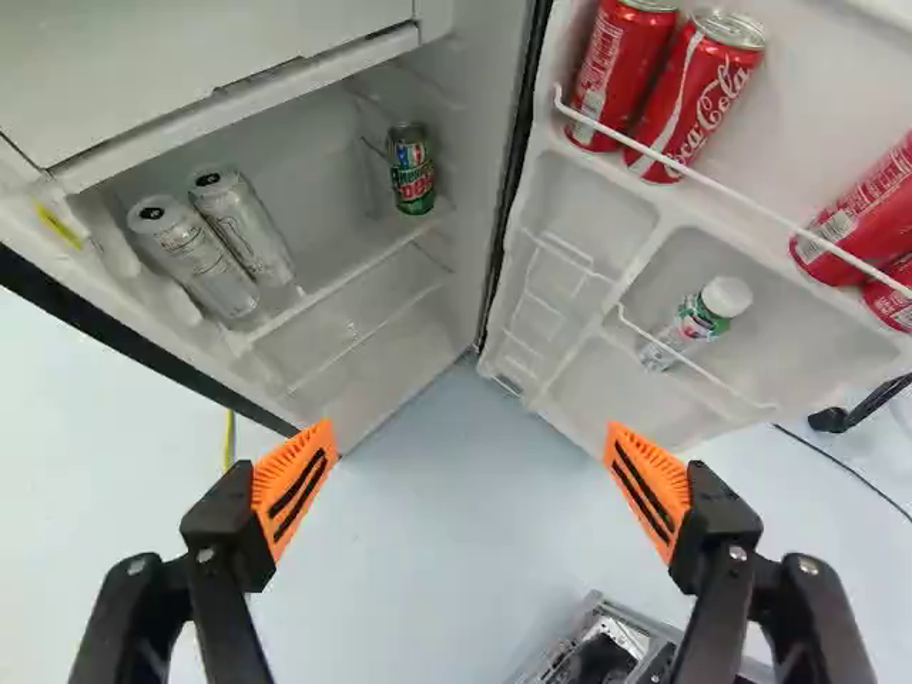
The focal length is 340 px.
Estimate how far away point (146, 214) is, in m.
0.342
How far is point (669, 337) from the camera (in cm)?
38.5
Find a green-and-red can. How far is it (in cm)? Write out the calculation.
Location: (412, 171)
Endpoints: (390, 172), (433, 166)
Apparent size = √((433 − 390)² + (172 − 166)²) = 43 px
True size ≈ 6.4 cm
Distance from the camera = focal length × true size ÷ apparent size = 340 × 6.4 ÷ 43 = 50.6 cm
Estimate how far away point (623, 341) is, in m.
0.444
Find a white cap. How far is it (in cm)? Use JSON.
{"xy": [727, 297], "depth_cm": 32.6}
